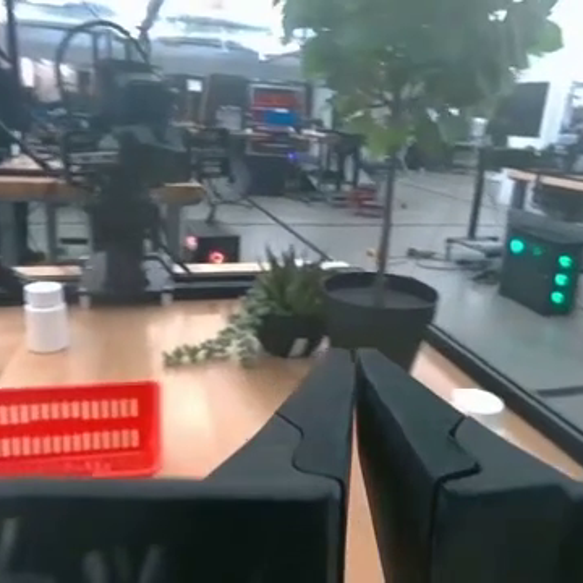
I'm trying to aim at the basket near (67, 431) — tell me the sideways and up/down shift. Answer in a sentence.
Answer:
Correction is 184 mm left and 181 mm down.
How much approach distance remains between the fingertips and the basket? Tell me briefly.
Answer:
235 mm more.
